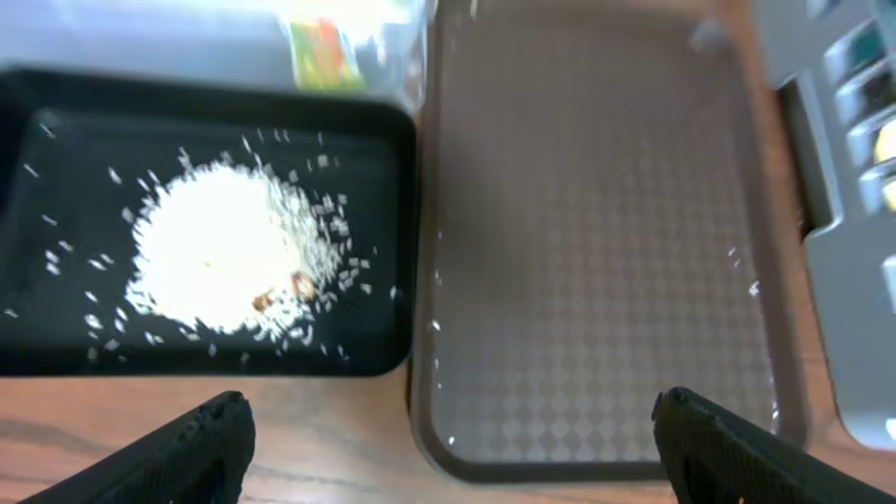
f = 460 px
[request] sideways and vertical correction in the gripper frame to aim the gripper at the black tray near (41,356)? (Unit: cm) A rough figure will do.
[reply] Left: 25 cm, down: 10 cm.
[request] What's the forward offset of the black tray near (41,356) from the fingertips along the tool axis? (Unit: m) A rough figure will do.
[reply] 0.14 m.
